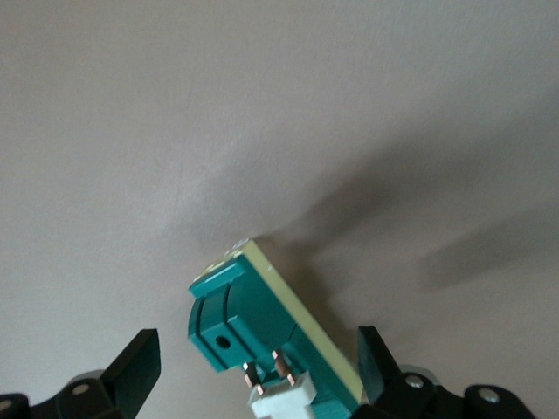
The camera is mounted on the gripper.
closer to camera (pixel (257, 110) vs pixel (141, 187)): pixel (257, 110)
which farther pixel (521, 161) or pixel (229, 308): pixel (229, 308)
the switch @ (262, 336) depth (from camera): 16.8 cm
